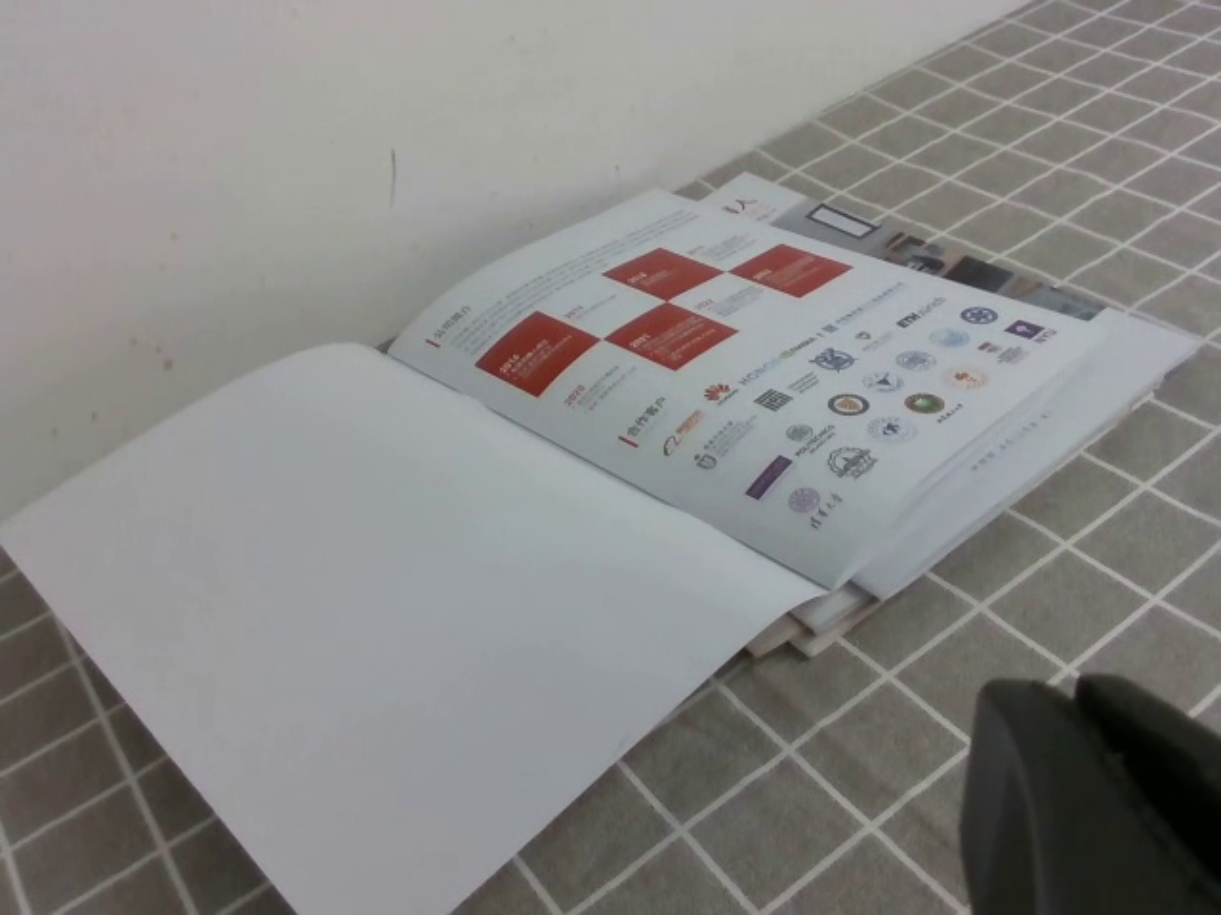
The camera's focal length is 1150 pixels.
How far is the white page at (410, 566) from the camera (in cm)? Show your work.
Real size: about 20.6 cm
Opposite edges: (175, 758), (557, 448)
Apparent size = sqrt((557 - 175)^2 + (758 - 448)^2) = 492 px
Distance = focal length * real size / apparent size = 1150 * 20.6 / 492 = 48.2 cm
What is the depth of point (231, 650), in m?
0.465
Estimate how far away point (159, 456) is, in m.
0.573
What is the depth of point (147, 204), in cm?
54.3
